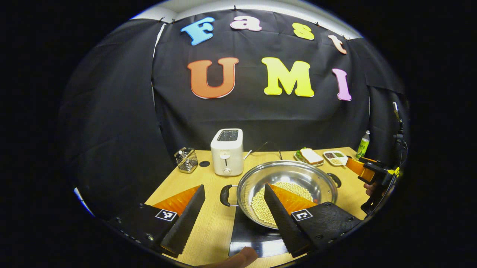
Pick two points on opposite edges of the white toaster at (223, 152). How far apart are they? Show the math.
Actual size ~ 11.8 cm
Edges: (211, 153), (243, 151)
Size in pixels = sqrt((243 - 211)**2 + (153 - 151)**2) = 32 px
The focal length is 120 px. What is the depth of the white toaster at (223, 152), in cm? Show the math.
Distance = focal length * actual size / size in pixels = 120 * 11.8 / 32 = 44.2 cm
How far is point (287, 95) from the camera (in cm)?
64.4
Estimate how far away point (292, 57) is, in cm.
54.9
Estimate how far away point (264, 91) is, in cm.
64.5
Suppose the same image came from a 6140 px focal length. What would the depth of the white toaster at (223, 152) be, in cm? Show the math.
Distance = focal length * actual size / size in pixels = 6140 * 11.8 / 32 = 2264.1 cm
